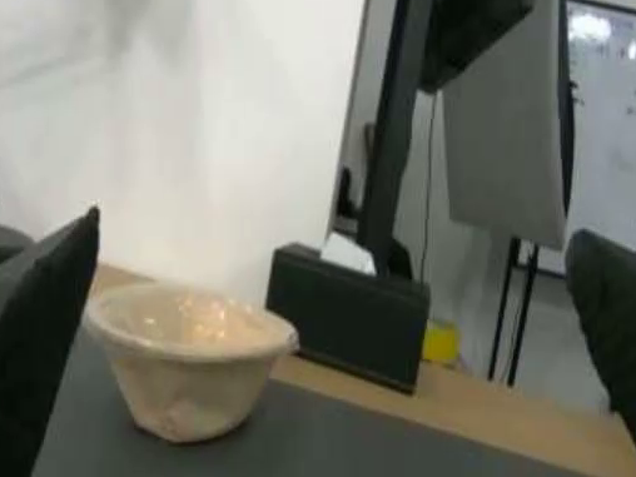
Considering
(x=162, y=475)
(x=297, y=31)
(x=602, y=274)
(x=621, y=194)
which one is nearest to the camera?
(x=602, y=274)

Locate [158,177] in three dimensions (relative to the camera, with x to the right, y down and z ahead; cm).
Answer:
(-25.4, -7.3, 95.0)

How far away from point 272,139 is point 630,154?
7.423 feet

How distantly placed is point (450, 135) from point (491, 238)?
3.182 feet

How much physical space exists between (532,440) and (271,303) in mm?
334

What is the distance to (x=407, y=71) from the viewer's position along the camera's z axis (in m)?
1.045

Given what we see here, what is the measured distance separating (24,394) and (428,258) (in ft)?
10.055

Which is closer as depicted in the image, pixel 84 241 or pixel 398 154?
pixel 84 241

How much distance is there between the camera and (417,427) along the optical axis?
0.647m

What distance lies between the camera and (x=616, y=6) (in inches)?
106.11

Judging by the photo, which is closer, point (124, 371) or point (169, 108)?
point (124, 371)

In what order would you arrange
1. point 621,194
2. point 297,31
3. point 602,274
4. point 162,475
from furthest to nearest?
1. point 621,194
2. point 297,31
3. point 162,475
4. point 602,274

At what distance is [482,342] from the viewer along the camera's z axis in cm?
309.2

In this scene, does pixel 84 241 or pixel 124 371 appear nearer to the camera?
pixel 84 241

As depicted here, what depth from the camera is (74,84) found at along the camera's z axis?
955 mm

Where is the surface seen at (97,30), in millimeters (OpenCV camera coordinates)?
(-352, -247, 950)

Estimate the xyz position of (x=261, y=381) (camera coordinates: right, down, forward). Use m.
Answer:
(-0.048, 0.087, 0.496)

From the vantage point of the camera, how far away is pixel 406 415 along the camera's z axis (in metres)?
0.682

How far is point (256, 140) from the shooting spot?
3.079ft

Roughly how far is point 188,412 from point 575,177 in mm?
2612

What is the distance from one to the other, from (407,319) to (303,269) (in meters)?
0.135

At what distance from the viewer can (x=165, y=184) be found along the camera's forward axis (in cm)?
95.0

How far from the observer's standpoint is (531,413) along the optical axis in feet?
2.699
